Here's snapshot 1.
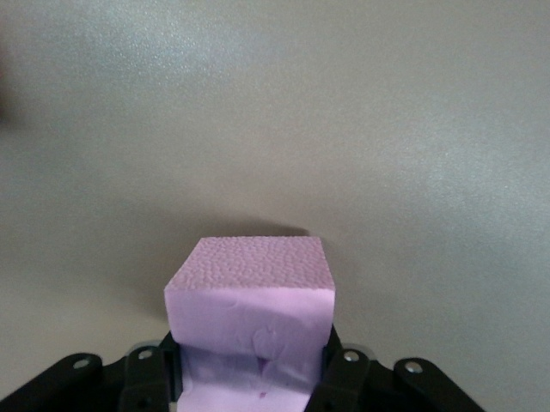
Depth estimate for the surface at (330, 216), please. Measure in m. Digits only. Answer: 0.178
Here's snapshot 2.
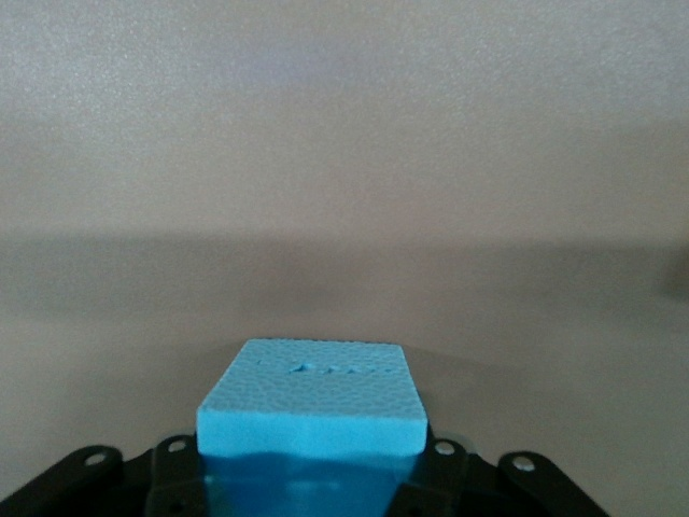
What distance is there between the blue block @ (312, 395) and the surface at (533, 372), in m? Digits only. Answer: 0.094
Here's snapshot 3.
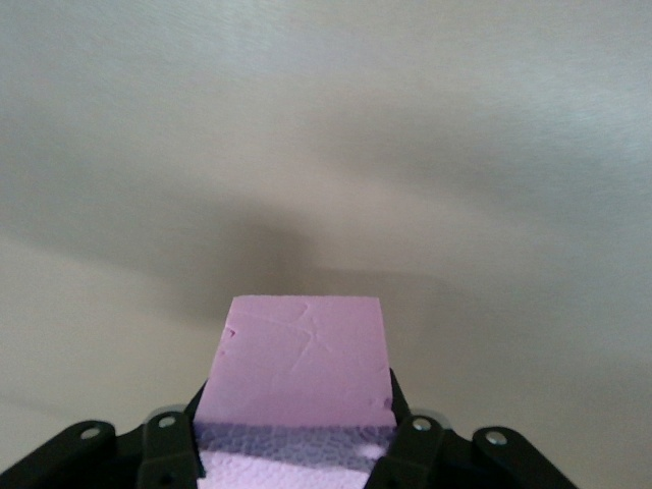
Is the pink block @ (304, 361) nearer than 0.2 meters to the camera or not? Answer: Yep.
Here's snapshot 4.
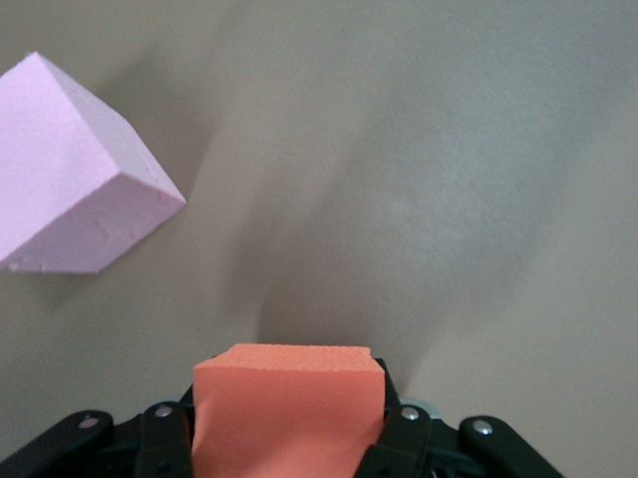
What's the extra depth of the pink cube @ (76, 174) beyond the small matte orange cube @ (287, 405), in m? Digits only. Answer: 0.024
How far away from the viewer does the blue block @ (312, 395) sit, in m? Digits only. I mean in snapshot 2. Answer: 0.118
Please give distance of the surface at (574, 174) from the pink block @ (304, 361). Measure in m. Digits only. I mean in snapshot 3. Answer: 0.160
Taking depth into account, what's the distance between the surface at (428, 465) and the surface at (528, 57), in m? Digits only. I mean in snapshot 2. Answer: 0.131
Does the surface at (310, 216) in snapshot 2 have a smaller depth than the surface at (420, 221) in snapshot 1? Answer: Yep.
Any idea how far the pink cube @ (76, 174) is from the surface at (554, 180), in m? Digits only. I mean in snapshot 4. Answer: 0.211
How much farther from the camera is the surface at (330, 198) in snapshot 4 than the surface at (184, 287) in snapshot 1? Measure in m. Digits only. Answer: 0.083
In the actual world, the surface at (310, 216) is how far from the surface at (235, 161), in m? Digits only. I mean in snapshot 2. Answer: 0.032
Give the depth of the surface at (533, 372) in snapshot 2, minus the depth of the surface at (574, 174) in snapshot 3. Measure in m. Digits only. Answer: -0.029
